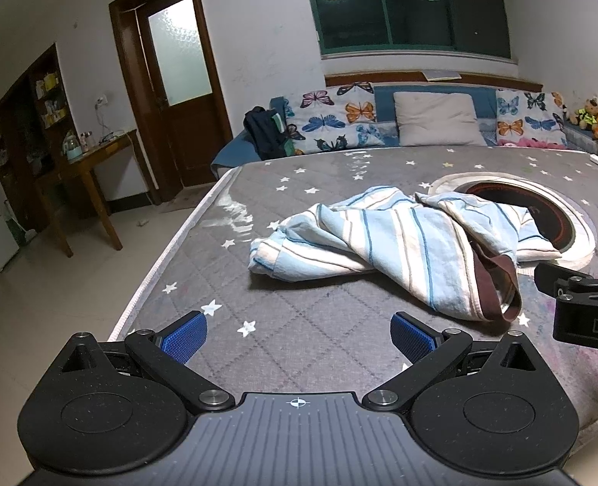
point (159, 214) z-depth	7.6 feet
distance from camera to the bed at pixel (300, 339)	0.9 feet
farther from camera (point (342, 484) vs point (282, 351))	point (282, 351)
true distance point (342, 484) to point (246, 102)	7.5 feet
point (175, 105)/point (414, 80) closer to camera	point (414, 80)
